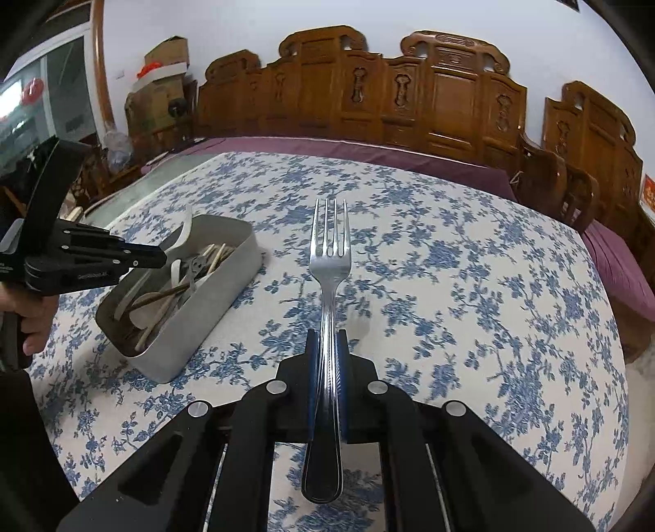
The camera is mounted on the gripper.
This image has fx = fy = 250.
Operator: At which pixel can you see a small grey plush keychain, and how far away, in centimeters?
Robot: The camera can't see the small grey plush keychain from here.
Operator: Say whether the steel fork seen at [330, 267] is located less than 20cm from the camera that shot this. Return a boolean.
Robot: true
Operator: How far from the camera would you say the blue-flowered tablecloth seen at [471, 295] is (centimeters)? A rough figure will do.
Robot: 26cm
